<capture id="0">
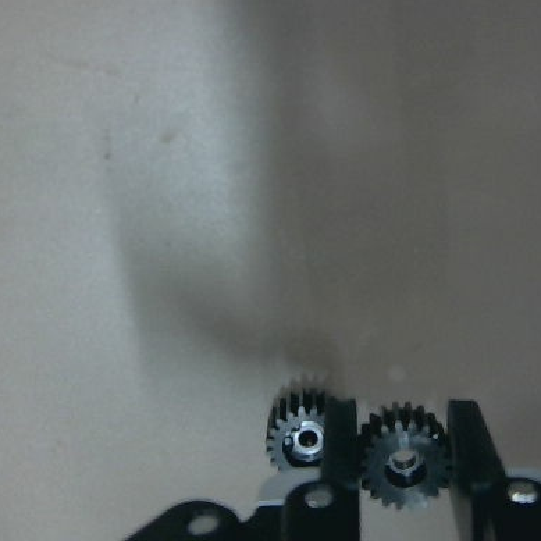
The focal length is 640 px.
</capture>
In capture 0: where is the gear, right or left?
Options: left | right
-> right
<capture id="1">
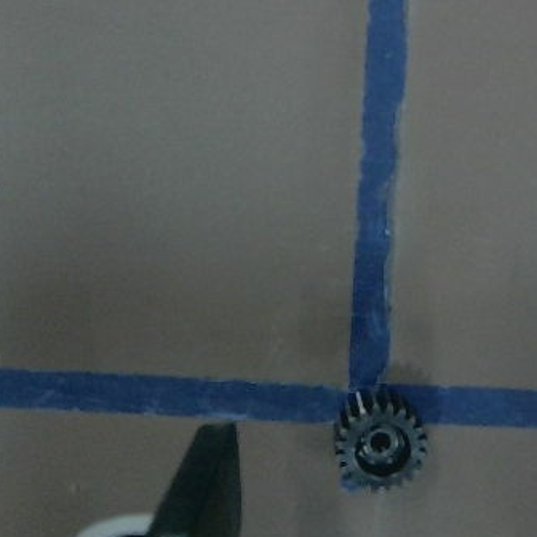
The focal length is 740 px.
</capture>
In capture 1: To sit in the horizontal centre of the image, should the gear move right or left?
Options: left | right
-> left
